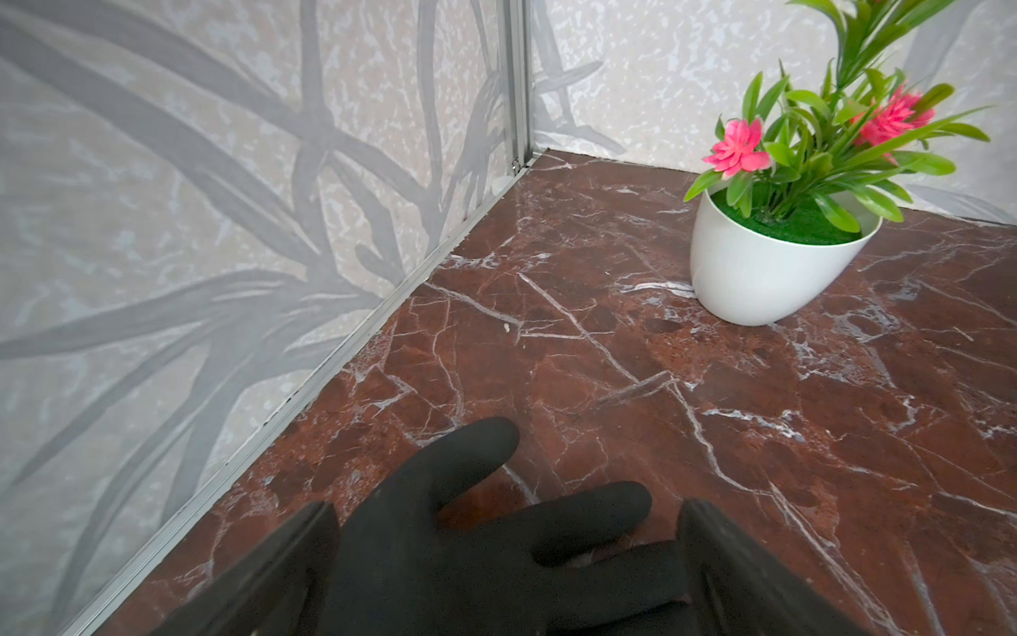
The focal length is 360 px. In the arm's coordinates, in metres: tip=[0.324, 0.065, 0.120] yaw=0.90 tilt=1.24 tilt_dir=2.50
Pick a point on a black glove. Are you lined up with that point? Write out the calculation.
Black glove: pixel (421, 579)
Spot straight below the gripper: (520, 582)
Error right in the image ≈ -0.043 m
Error up in the image ≈ 0.001 m
Image right, in the arm's axes = (cos(yaw), sin(yaw)) = (cos(0.90), sin(0.90)) = (0.622, 0.783)
Image up, in the arm's axes = (-sin(yaw), cos(yaw)) = (-0.783, 0.622)
Move = error right * image right + error up * image up = -0.043 * (0.622, 0.783) + 0.001 * (-0.783, 0.622) = (-0.028, -0.033) m
Goal = tip + move = (0.324, 0.065) + (-0.028, -0.033) = (0.296, 0.032) m
Distance to move = sqrt((-0.028)^2 + (-0.033)^2) = 0.043 m
Lined up (within 0.02 m)? 0.043 >= 0.02, so no
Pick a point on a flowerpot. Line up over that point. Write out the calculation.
Flowerpot: pixel (757, 276)
Spot straight below the gripper: (520, 582)
Error right in the image ≈ 0.155 m
Error up in the image ≈ 0.142 m
Image right, in the arm's axes = (cos(yaw), sin(yaw)) = (cos(0.90), sin(0.90)) = (0.622, 0.783)
Image up, in the arm's axes = (-sin(yaw), cos(yaw)) = (-0.783, 0.622)
Move = error right * image right + error up * image up = 0.155 * (0.622, 0.783) + 0.142 * (-0.783, 0.622) = (-0.015, 0.210) m
Goal = tip + move = (0.324, 0.065) + (-0.015, 0.210) = (0.309, 0.275) m
Distance to move = sqrt((-0.015)^2 + 0.210^2) = 0.211 m
Lined up already (within 0.02 m)? 0.211 >= 0.02, so no
